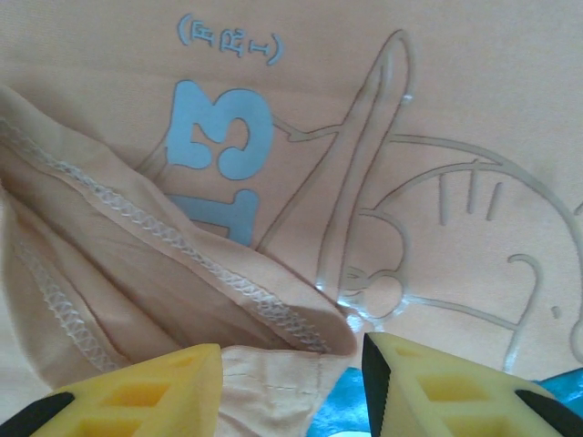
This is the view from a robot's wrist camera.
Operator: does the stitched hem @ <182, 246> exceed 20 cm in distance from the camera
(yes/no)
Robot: No.
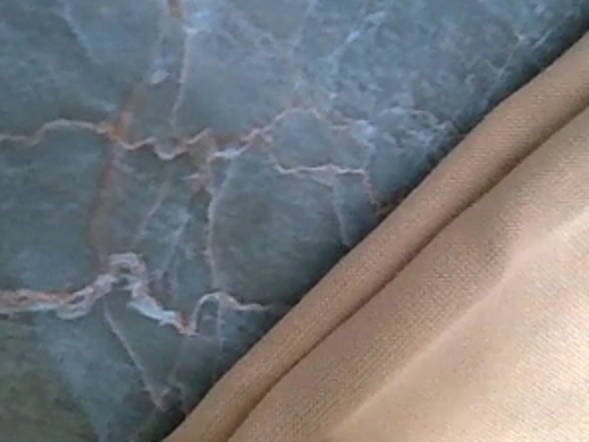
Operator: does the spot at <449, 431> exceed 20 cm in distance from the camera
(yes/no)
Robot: No.
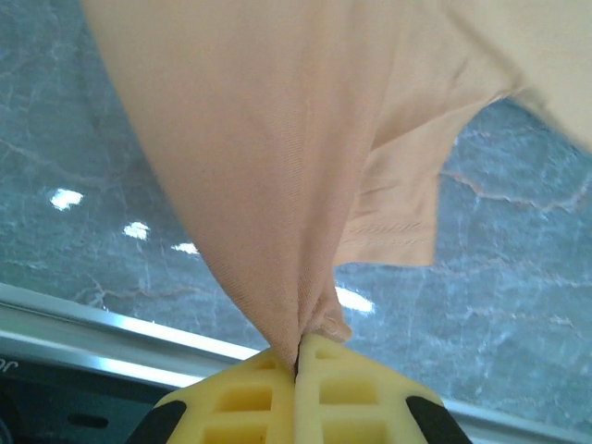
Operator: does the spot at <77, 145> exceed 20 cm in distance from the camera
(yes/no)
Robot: No.
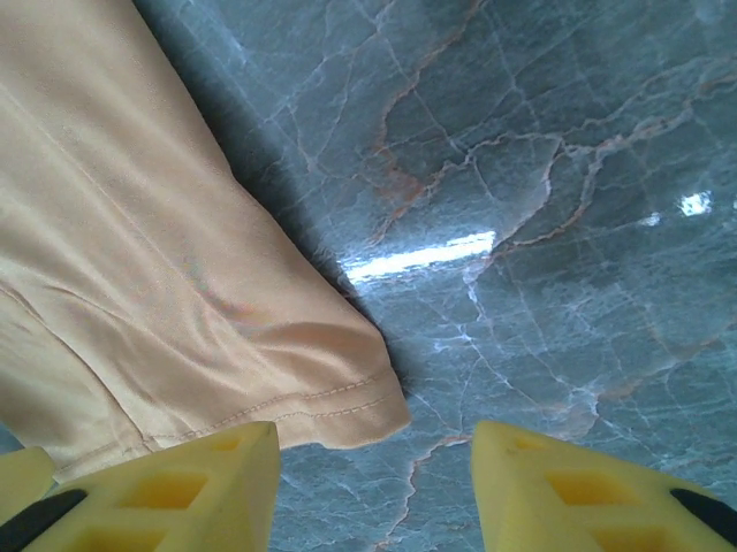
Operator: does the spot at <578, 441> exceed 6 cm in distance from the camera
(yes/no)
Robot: Yes.
